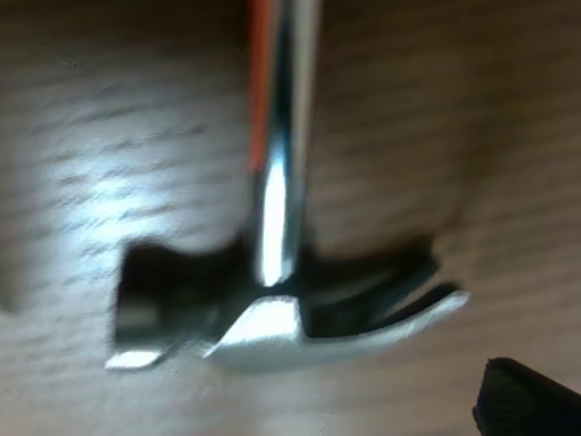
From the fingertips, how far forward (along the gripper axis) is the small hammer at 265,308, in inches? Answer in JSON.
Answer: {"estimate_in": 0.5}
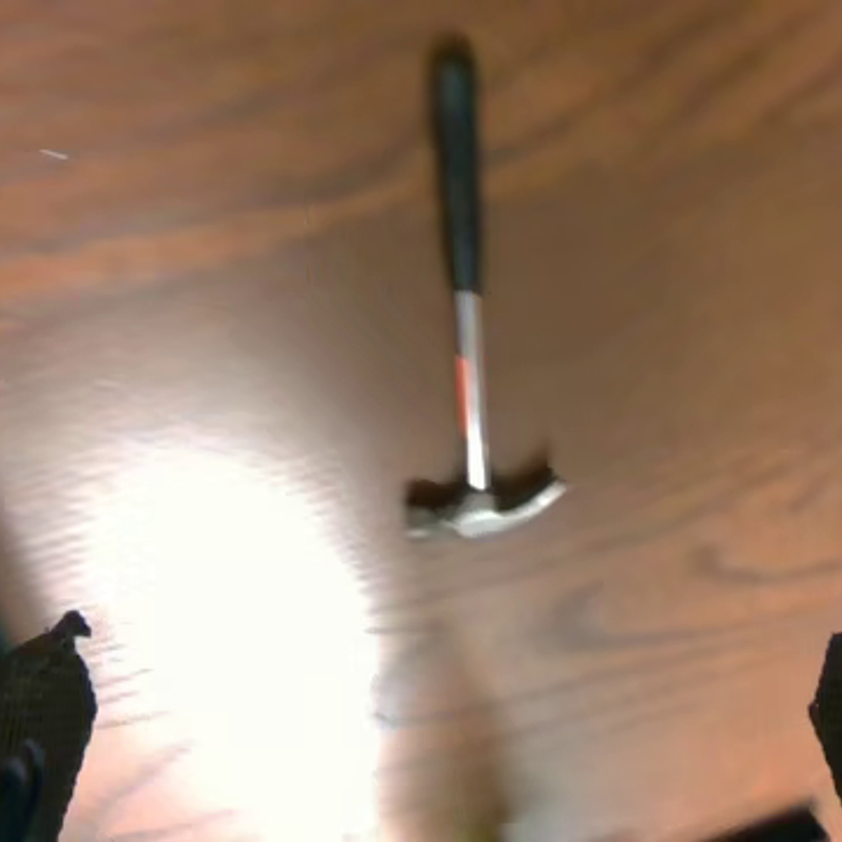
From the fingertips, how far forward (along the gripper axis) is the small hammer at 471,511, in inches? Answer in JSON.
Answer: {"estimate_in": 8.2}
